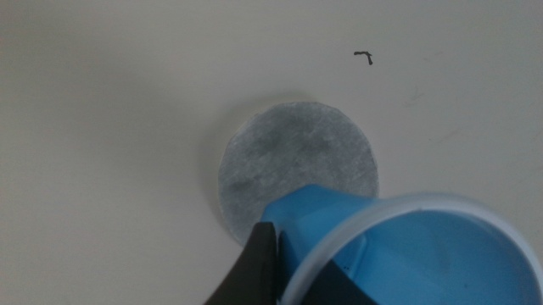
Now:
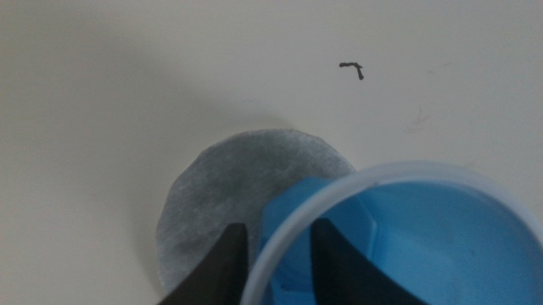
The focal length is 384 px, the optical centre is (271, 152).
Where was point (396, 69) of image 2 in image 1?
[398, 57]
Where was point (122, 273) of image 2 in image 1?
[193, 203]
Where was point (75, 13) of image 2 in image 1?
[156, 14]
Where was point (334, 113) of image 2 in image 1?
[348, 90]
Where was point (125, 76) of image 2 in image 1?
[193, 61]
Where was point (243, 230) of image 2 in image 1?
on the gripper
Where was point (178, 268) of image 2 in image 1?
[233, 201]
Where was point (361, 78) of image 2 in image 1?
[371, 63]
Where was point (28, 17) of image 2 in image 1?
[123, 17]
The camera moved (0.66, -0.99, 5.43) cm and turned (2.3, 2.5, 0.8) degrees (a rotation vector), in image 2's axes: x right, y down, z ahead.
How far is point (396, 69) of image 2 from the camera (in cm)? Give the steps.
In image 1: (398, 57)
Lens distortion: small
Corrected for the turn = (398, 57) rotated by (-2.3, -2.5, -0.8) degrees = (377, 73)
Shift in x = 377 - 396 = -19 px
Pixels from centre = 377 - 271 = 106 px
Depth = (focal length × move right - pixels from centre × move ahead) / shift = (384 × 0.66 - 106 × 5.43) / (-19) = (253.44 - 575.58) / (-19) = -322.14 / (-19) = 17.0 cm
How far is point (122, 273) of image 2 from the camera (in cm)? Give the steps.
In image 1: (193, 203)
Lens distortion: small
Corrected for the turn = (193, 203) rotated by (-2.3, -2.5, -0.8) degrees = (176, 221)
Shift in x = 176 - 122 = 54 px
Pixels from centre = 176 - 271 = -95 px
Depth = (focal length × move right - pixels from centre × move ahead) / shift = (384 × 0.66 - (-95) × 5.43) / 54 = (253.44 - (-515.85)) / 54 = 769.29 / 54 = 14.2 cm
